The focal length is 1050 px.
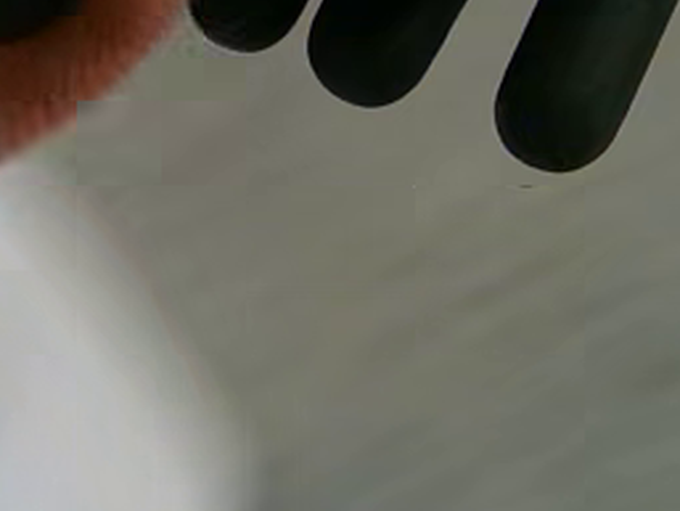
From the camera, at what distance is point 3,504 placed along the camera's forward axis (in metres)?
0.51

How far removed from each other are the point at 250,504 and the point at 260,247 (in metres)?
0.18

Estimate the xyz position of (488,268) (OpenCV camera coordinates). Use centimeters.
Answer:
(8.1, 0.6, 59.6)

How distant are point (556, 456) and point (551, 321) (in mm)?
87

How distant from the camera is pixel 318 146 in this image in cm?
58.0

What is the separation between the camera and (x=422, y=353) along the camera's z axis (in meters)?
0.62

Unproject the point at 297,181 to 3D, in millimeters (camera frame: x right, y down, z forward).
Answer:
(-24, -43, 590)

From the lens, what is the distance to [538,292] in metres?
0.60

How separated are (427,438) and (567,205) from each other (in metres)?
0.17

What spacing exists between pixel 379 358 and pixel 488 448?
0.09m

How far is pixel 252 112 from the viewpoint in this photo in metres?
0.58

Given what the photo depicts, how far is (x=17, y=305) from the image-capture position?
0.56 meters

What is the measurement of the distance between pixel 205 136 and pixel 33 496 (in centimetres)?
21.2

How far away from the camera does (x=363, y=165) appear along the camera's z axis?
1.906ft

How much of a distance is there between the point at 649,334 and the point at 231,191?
0.805ft

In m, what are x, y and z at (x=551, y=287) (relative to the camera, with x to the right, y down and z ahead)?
(0.116, 0.016, 0.597)

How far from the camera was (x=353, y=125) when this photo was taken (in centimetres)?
57.3

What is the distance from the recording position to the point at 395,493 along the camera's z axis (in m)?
0.67
